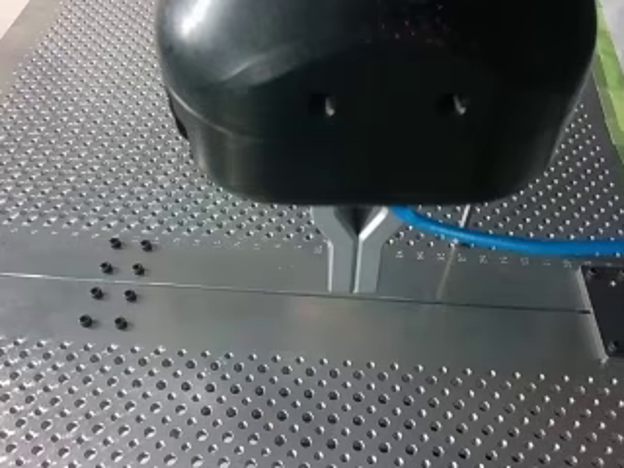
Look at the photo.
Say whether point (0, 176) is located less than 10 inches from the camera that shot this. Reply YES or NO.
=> NO
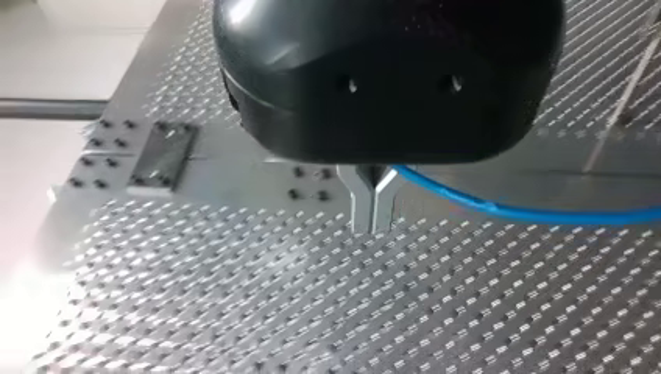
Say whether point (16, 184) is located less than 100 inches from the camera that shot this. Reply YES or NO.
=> YES
